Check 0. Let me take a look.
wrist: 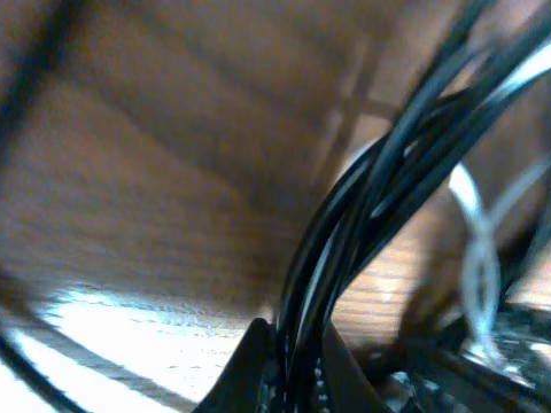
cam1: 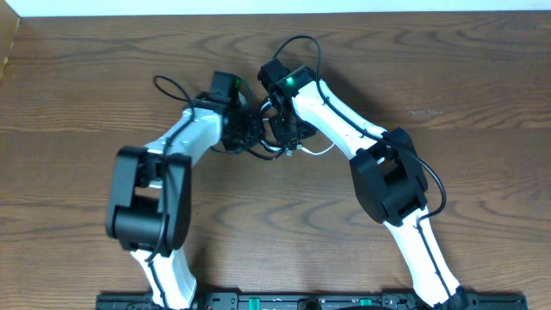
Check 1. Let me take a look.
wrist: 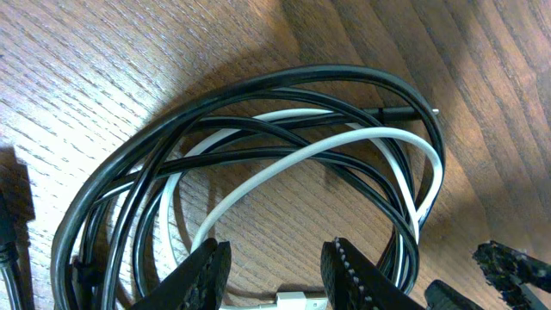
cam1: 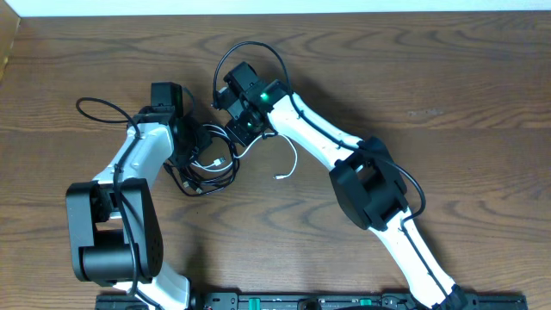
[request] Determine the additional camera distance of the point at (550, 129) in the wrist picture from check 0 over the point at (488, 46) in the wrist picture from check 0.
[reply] Around 2.8 centimeters.
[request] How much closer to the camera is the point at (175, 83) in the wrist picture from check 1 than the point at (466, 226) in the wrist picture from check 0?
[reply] 3.4 centimeters.
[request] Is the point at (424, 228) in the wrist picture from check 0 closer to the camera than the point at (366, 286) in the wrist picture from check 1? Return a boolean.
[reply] False
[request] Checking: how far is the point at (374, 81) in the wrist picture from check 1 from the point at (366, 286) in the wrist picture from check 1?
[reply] Around 7.2 centimeters.
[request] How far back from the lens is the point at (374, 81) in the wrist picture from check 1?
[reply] Around 10.4 centimeters.
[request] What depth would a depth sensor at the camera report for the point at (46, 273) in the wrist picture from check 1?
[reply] Around 10.4 centimeters.
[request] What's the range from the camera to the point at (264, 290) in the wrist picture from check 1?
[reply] Around 13.0 centimeters.
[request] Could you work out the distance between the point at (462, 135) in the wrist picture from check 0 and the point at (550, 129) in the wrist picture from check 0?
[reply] Around 4.9 centimeters.
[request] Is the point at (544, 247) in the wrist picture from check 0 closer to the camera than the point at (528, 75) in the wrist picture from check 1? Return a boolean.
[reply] False
